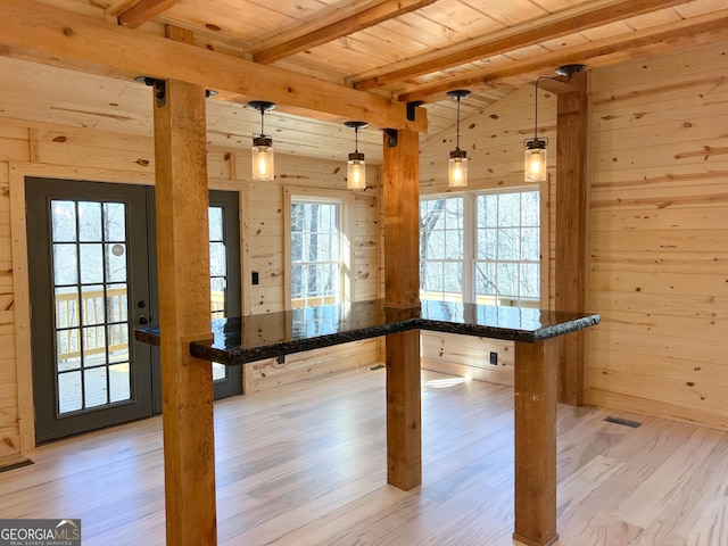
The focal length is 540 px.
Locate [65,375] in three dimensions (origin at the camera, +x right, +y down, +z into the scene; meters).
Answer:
(-2.20, 0.76, 3.98)

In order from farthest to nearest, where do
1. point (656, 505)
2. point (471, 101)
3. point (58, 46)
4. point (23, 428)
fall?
point (471, 101) > point (23, 428) > point (656, 505) > point (58, 46)

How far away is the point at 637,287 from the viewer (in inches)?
172

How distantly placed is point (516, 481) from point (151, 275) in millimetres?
3159

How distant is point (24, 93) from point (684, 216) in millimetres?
4631

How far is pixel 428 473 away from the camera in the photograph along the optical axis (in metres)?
3.32

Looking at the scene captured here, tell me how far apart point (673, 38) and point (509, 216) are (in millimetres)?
3098

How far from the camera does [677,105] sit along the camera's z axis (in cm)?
412

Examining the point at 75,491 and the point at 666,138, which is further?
the point at 666,138

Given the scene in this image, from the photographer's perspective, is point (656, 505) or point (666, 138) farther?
point (666, 138)

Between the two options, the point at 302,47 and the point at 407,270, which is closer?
the point at 302,47

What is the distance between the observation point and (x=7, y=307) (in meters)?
3.63

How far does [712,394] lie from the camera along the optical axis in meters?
4.04

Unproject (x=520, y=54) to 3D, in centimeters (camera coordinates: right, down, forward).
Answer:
(71, -100, 246)

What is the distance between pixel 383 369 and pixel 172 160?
14.1 feet

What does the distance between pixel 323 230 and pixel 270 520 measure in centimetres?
353

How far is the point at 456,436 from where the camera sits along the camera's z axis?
156 inches

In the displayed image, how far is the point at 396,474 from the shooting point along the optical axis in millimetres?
3127

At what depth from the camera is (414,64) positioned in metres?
2.62

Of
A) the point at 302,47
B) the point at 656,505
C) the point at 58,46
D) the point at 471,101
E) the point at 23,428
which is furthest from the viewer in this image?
the point at 471,101

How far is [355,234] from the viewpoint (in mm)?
6043

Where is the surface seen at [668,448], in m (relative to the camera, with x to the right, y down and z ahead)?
(2.06, 1.19, 3.65)

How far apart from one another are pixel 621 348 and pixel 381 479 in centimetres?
245
